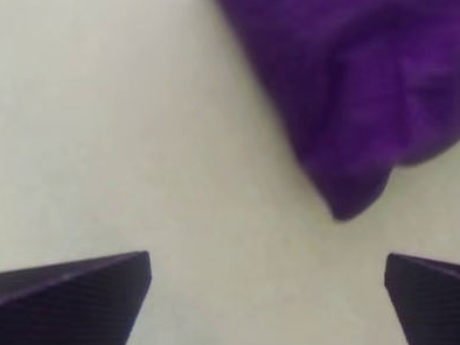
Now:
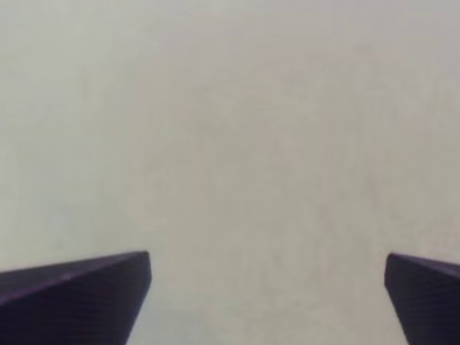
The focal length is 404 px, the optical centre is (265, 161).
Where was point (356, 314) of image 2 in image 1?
[363, 308]
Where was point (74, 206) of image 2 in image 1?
[67, 191]
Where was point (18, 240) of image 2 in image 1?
[7, 226]
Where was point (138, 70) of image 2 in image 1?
[139, 46]
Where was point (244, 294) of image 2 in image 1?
[247, 286]
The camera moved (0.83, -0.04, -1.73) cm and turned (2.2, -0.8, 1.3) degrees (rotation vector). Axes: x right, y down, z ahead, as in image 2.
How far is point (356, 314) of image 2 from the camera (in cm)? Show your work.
Match in image 1: (363, 308)
Lens distortion: too large to triangulate
Estimated depth ≈ 29.9 cm
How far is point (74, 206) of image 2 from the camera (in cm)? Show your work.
Match in image 1: (67, 191)
Lens distortion: too large to triangulate
Estimated depth ≈ 26.0 cm
